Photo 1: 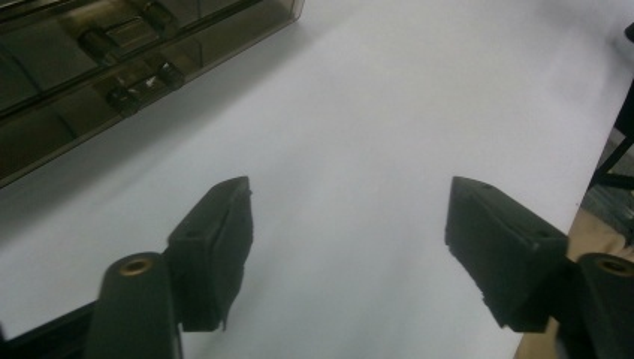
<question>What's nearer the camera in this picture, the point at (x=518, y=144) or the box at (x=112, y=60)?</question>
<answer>The box at (x=112, y=60)</answer>
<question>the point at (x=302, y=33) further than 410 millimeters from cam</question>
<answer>No</answer>
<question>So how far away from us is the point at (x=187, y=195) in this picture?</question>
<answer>154 millimeters</answer>
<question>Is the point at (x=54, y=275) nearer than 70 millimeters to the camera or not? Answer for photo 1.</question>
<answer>No</answer>
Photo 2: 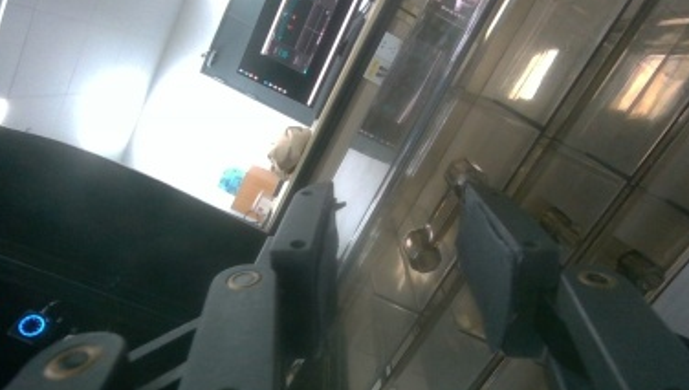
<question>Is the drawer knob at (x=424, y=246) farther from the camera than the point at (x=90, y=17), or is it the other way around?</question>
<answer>The point at (x=90, y=17)</answer>
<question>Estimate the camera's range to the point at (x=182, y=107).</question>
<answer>3578 millimeters</answer>
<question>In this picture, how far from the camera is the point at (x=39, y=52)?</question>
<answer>2518 millimeters</answer>
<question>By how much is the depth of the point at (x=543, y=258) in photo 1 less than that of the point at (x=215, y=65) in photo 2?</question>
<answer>3521 millimeters</answer>
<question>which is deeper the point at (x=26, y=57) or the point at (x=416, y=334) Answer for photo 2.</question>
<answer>The point at (x=26, y=57)</answer>
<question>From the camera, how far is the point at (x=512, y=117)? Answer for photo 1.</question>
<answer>248 millimeters</answer>
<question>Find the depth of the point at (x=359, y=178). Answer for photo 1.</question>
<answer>186 millimeters</answer>
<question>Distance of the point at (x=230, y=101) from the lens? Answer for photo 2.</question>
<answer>3549 millimeters</answer>
